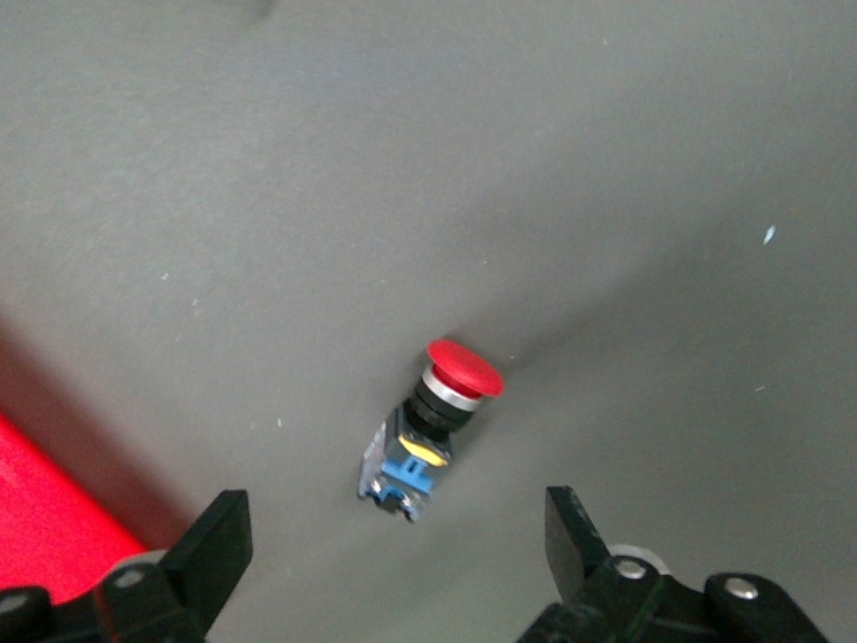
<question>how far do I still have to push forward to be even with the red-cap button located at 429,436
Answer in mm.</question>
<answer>73</answer>
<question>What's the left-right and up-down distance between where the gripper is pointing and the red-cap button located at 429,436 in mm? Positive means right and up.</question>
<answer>[9, 6]</answer>
